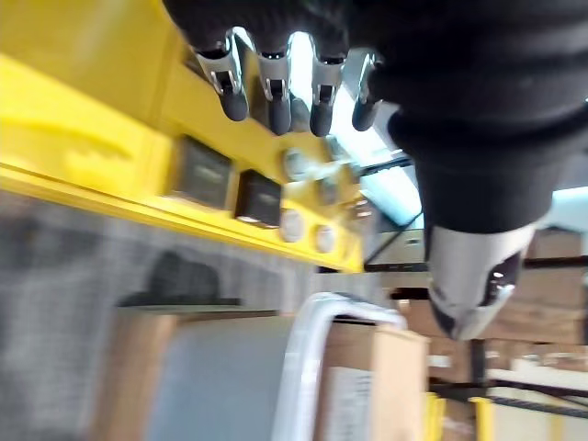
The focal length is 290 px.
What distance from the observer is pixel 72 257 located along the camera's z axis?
63.8 centimetres

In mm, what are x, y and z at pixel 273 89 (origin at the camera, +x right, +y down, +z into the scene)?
(-16, -86, 169)

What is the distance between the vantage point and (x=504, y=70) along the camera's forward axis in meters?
0.079

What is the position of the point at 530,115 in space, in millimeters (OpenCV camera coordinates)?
(74, -39, 92)

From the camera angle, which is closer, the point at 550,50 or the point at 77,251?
the point at 550,50

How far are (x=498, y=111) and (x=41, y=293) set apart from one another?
80.0 cm

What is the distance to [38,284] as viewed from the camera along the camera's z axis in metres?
0.590

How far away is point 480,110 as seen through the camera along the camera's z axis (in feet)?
0.275

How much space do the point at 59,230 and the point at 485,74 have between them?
79.3cm

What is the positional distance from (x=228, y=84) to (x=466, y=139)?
0.126m

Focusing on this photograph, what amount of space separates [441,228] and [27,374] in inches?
31.37

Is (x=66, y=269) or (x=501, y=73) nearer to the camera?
(x=501, y=73)

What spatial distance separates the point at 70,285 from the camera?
63.1 centimetres

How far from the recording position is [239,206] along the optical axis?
572mm

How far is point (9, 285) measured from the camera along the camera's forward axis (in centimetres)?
55.6

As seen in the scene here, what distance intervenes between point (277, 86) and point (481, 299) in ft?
0.594

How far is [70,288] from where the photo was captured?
63.1 centimetres

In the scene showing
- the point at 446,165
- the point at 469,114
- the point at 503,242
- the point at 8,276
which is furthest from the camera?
the point at 8,276

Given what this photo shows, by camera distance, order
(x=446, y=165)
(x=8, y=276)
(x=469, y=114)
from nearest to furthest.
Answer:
(x=469, y=114) → (x=446, y=165) → (x=8, y=276)

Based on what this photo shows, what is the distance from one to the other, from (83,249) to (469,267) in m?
0.769

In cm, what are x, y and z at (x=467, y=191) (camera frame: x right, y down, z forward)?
(7.1, -1.9, 12.4)

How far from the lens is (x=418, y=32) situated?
0.062 metres

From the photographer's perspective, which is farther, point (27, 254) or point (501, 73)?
point (27, 254)
